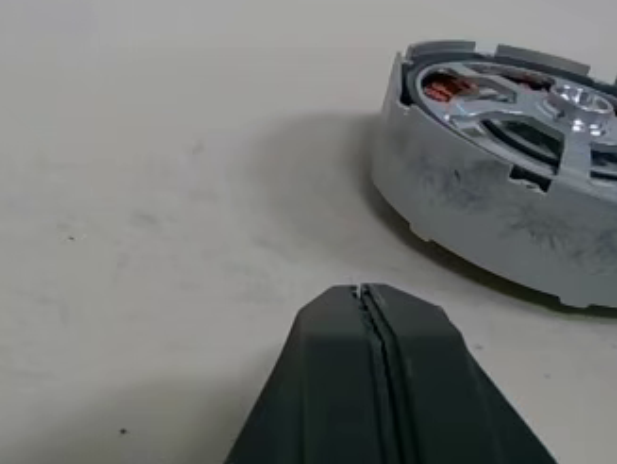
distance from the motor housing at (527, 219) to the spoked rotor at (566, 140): 0.030 m
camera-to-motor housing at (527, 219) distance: 0.160 m
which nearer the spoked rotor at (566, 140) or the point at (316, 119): the spoked rotor at (566, 140)
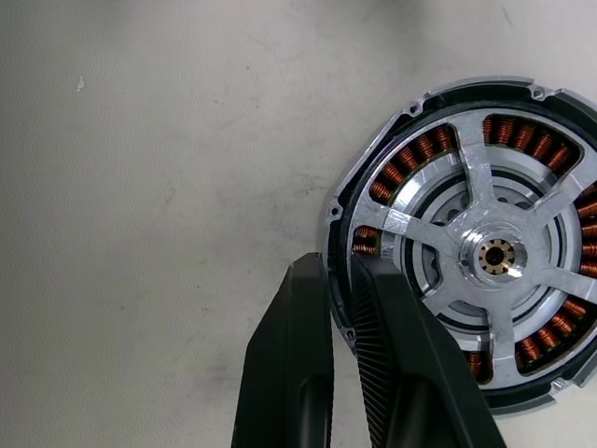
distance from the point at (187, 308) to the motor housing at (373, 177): 0.075 m
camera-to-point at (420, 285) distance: 0.110 m
